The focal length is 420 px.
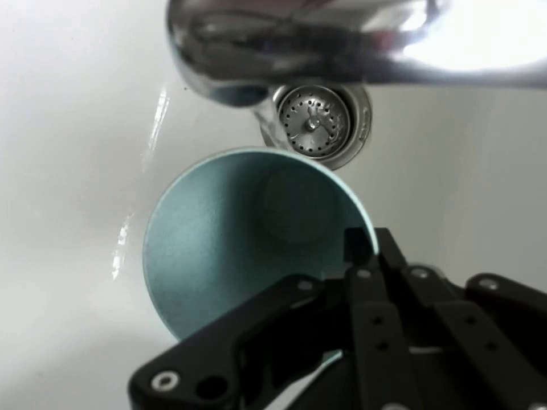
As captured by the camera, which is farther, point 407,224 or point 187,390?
point 407,224

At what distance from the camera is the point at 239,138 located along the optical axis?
433 mm

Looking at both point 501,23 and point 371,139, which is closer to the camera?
point 501,23

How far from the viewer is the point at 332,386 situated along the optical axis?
8.5cm

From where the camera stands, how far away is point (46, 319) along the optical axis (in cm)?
41.9

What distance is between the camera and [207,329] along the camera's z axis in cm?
10.1

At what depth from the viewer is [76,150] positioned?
416 millimetres

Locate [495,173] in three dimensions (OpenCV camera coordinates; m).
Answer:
(0.213, -0.030, 0.391)

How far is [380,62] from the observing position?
8.6 centimetres

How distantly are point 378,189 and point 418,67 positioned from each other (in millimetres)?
337

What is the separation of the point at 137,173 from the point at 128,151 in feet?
0.078

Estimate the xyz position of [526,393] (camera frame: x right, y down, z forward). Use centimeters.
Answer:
(4.4, 3.3, 7.0)

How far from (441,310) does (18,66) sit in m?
0.452

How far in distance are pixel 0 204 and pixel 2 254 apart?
47 mm

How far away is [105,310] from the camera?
0.429 meters

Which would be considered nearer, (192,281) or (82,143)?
(192,281)

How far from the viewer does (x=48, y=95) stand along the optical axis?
413 mm

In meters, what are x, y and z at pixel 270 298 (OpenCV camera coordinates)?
(-0.001, 0.025, 0.113)

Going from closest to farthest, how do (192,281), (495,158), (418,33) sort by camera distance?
(418,33)
(192,281)
(495,158)

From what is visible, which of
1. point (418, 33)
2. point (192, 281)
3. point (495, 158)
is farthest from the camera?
point (495, 158)

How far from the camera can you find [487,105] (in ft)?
1.302

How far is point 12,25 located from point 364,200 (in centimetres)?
38.1

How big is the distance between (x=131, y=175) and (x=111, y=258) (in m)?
0.086
